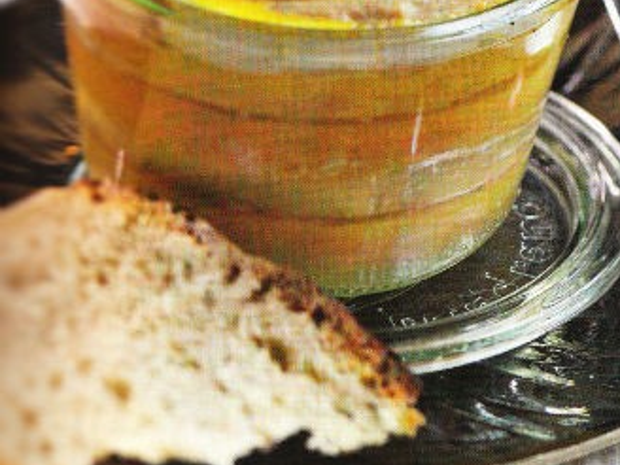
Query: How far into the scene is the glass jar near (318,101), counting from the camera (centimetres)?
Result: 39.5 cm
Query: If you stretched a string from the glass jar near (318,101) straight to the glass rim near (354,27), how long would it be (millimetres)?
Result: 15 mm
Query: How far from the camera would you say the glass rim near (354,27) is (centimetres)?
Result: 38.7 cm
